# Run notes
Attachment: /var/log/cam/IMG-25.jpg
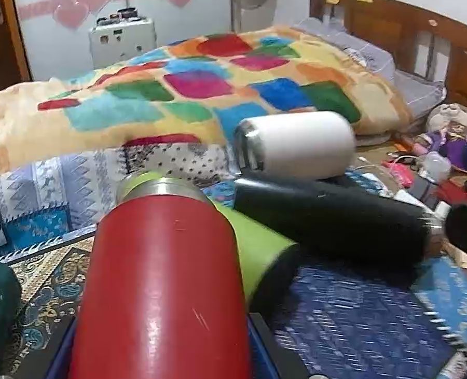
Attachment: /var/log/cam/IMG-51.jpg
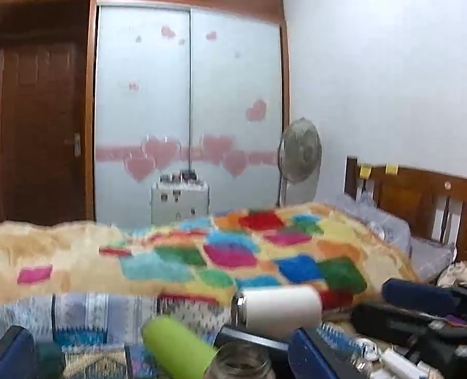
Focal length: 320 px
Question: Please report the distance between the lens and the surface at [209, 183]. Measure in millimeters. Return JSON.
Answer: {"estimate_mm": 2384}

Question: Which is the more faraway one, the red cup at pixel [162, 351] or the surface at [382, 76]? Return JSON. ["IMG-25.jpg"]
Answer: {"estimate": "surface at [382, 76]"}

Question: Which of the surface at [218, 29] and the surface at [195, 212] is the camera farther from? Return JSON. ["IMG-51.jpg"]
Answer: {"estimate": "surface at [218, 29]"}

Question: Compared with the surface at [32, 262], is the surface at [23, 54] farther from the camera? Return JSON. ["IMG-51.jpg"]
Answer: {"estimate": true}

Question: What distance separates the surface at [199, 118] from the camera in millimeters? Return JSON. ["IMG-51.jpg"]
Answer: {"estimate_mm": 2314}

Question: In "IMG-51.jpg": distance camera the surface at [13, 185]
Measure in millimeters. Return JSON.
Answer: {"estimate_mm": 2345}

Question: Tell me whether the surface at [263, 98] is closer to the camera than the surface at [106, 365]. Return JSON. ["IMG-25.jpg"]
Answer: {"estimate": false}

